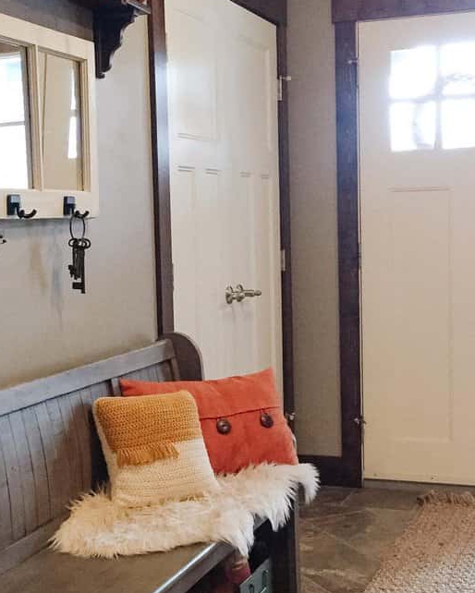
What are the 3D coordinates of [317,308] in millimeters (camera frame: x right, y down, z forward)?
(372, 59, 4554)

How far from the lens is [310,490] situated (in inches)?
110

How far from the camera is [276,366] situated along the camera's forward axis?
439 centimetres

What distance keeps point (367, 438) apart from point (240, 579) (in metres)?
1.92

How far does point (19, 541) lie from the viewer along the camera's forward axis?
2.18m

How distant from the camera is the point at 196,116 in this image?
353cm

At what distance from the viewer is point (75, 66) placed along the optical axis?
266 cm

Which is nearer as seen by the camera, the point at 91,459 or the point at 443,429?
the point at 91,459

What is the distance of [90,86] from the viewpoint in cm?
271

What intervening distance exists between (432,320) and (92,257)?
2024 mm

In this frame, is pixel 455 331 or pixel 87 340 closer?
pixel 87 340

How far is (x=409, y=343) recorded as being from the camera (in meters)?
4.41

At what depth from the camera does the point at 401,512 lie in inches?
161

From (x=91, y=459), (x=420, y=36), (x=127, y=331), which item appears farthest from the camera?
(x=420, y=36)

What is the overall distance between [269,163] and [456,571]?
1887 mm

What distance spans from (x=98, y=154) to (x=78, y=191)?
0.23 metres

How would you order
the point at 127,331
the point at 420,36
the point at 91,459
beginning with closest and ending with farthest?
1. the point at 91,459
2. the point at 127,331
3. the point at 420,36

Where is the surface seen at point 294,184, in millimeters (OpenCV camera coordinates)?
(263, -520, 4545)

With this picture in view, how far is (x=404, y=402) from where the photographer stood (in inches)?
175

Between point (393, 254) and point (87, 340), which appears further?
point (393, 254)

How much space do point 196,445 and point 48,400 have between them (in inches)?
16.7

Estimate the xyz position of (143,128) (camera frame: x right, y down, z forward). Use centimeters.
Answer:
(-30, -53, 311)

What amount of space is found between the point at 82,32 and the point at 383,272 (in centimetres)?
212
